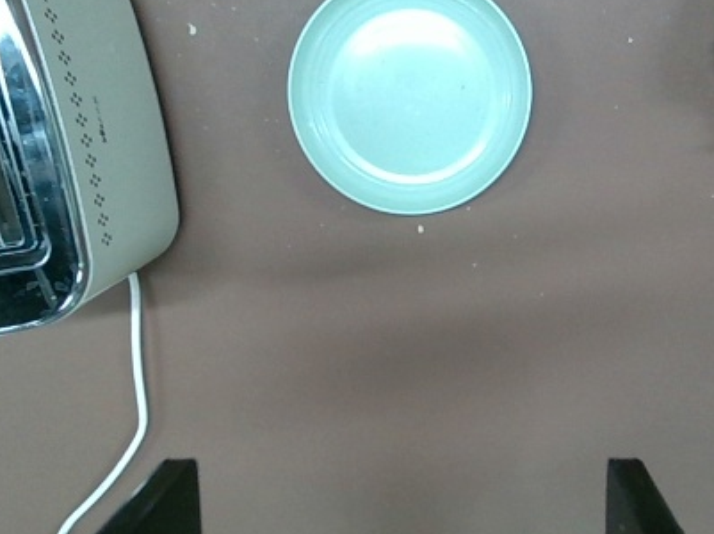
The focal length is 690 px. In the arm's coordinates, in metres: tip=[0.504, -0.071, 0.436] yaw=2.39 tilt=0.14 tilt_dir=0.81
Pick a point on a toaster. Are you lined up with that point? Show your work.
Toaster: pixel (25, 177)
Where the gripper would land: (437, 169)
Gap right in the picture ~ -0.243 m
Gap up in the picture ~ 0.032 m
Picture right, in the arm's axes = (cos(yaw), sin(yaw)) = (cos(2.39), sin(2.39)) = (-0.731, 0.683)
Picture up, in the arm's axes = (-sin(yaw), cos(yaw)) = (-0.683, -0.731)
Move = gap right * picture right + gap up * picture up = -0.243 * (-0.731, 0.683) + 0.032 * (-0.683, -0.731) = (0.156, -0.189) m
New position = tip + move = (0.504, -0.071) + (0.156, -0.189) = (0.660, -0.260) m
Length of the move = sqrt(0.156**2 + (-0.189)**2) = 0.245 m
Lined up (within 0.02 m)? 0.245 >= 0.02, so no
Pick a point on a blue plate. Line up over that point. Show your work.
Blue plate: pixel (410, 72)
Where the gripper would land: (437, 169)
Gap right in the picture ~ -0.021 m
Gap up in the picture ~ 0.082 m
Picture right, in the arm's axes = (cos(yaw), sin(yaw)) = (cos(2.39), sin(2.39)) = (-0.731, 0.683)
Picture up, in the arm's axes = (-sin(yaw), cos(yaw)) = (-0.683, -0.731)
Move = gap right * picture right + gap up * picture up = -0.021 * (-0.731, 0.683) + 0.082 * (-0.683, -0.731) = (-0.041, -0.074) m
New position = tip + move = (0.504, -0.071) + (-0.041, -0.074) = (0.463, -0.145) m
Length of the move = sqrt((-0.041)**2 + (-0.074)**2) = 0.085 m
Lined up before moving (within 0.02 m)? 0.085 >= 0.02, so no
